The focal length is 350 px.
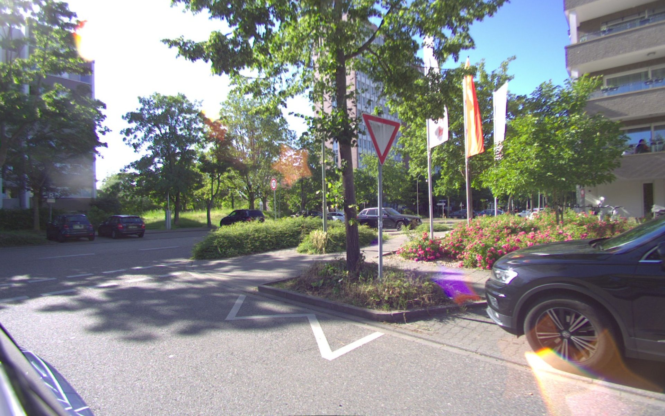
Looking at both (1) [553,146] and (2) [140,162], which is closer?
(1) [553,146]

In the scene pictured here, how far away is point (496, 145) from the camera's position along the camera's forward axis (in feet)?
39.8

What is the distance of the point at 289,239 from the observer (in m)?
13.1

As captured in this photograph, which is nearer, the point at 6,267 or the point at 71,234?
the point at 6,267

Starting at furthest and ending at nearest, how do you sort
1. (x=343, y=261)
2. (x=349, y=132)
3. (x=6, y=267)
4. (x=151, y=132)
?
(x=151, y=132), (x=6, y=267), (x=343, y=261), (x=349, y=132)

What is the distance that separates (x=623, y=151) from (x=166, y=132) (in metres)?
33.9

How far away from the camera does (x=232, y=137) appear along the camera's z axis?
120 ft

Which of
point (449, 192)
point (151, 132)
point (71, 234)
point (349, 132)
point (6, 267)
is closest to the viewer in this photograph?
point (349, 132)

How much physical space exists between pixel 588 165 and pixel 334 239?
7.17 m

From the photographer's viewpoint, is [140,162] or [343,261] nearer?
[343,261]

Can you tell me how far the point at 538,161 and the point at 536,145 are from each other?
58cm

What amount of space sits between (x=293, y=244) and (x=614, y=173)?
9.83m

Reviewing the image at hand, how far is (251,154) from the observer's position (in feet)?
136

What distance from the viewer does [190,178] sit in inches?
1223

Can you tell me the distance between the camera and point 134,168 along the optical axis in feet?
96.2

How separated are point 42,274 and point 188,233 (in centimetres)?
1935

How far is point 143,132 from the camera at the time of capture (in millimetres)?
33467

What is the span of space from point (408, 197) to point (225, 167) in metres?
45.8

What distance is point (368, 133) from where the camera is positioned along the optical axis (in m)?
5.80

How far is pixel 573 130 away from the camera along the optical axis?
973 cm

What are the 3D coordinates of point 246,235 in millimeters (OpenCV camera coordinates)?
(-2821, 975, 12098)

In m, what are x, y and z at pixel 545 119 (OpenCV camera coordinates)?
(6.50, -2.54, 10.30)

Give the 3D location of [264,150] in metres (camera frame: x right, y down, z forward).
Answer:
(-7.76, -6.81, 42.85)
